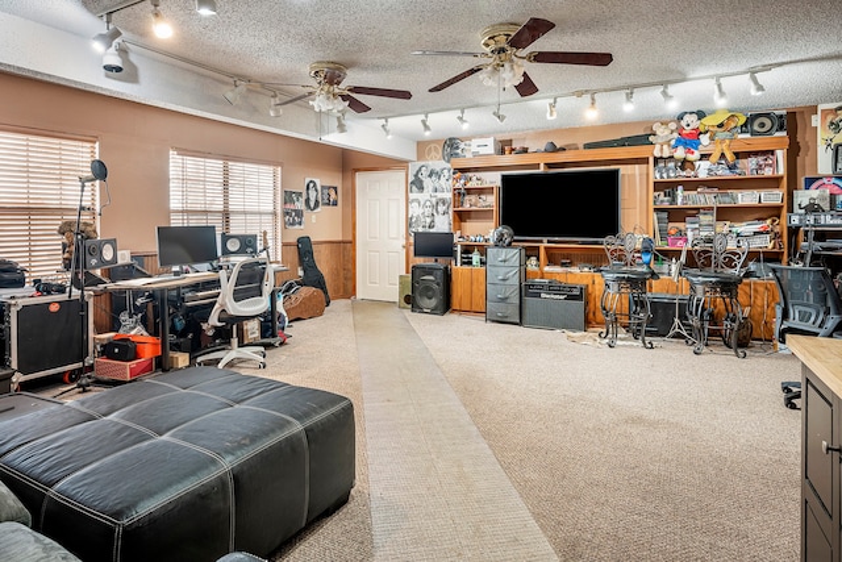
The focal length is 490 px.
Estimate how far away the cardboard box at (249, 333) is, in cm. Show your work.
Opposite edges: (249, 319), (249, 344)
Physical size ≈ 25.8 cm
Apparent size = 344 - 319 = 25 px
Distance from the camera = focal length × physical size / apparent size = 490 × 25.8 / 25 = 505.7 cm
